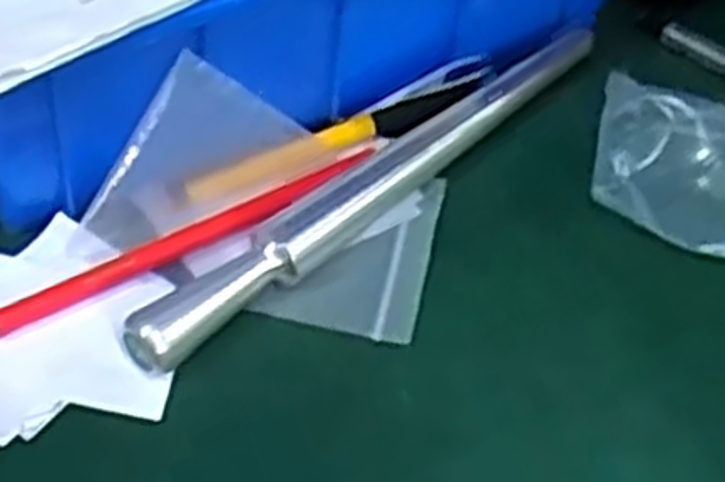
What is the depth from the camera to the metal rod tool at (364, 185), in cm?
41.8
